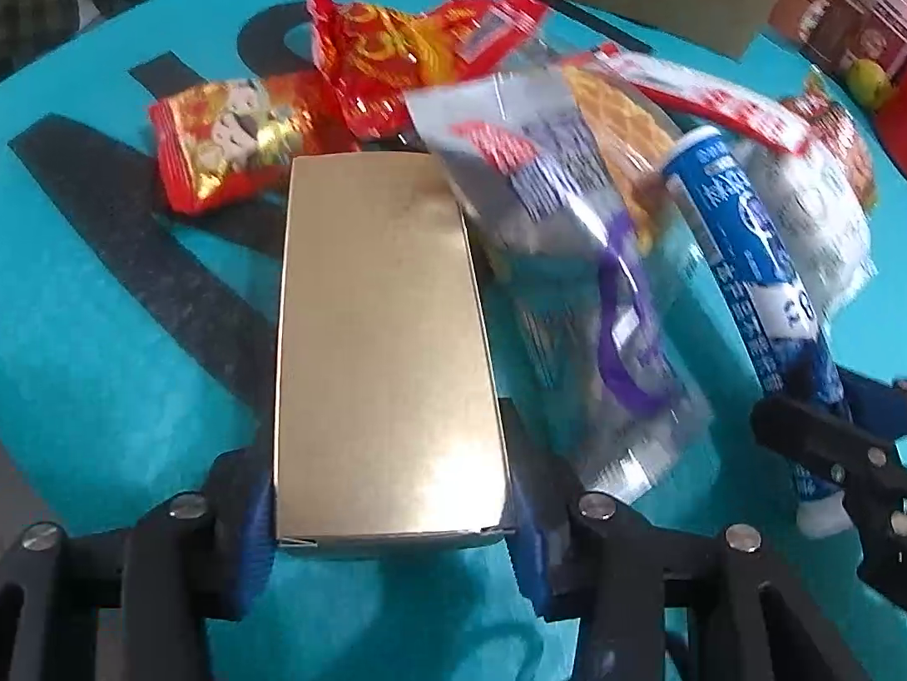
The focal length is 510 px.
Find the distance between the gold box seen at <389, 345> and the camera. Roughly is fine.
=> Approx. 10 centimetres
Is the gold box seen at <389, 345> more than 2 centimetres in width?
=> Yes
